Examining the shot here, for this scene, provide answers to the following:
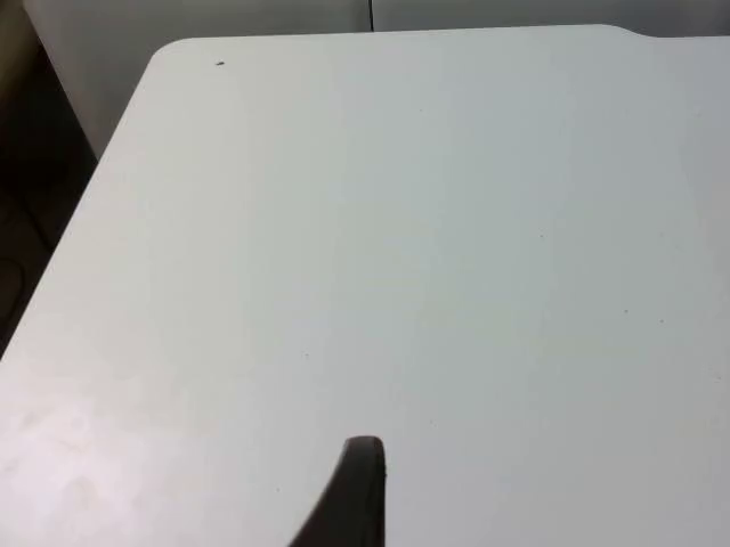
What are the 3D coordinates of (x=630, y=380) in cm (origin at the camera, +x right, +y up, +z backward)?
(16.6, -6.0, -44.8)

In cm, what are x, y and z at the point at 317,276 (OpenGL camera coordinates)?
(-3.9, 0.7, -52.2)

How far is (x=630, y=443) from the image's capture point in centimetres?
41.9

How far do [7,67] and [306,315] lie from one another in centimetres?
97.1

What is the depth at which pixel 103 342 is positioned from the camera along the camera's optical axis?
1.611 feet

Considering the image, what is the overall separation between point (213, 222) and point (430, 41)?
0.321 meters

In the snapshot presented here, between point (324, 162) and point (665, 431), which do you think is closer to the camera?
point (665, 431)

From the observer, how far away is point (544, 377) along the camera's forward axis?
0.453 meters

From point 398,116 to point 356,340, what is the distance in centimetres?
25.9

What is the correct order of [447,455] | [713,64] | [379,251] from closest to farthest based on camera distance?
[447,455] → [379,251] → [713,64]

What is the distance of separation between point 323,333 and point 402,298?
6.3 cm

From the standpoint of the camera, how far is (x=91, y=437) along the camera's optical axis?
17.36 inches

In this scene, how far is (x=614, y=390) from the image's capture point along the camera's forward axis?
44.3 centimetres

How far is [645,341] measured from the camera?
0.466 m

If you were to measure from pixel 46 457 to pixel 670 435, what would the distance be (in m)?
0.378

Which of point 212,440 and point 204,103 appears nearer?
point 212,440

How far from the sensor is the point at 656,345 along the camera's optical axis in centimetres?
46.4

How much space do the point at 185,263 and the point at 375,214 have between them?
154 millimetres

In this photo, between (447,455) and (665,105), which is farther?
(665,105)

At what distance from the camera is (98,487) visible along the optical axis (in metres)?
0.418

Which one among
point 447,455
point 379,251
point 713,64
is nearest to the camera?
point 447,455

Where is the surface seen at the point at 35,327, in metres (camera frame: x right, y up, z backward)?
(-0.238, -0.030, -0.504)

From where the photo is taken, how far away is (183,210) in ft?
1.902
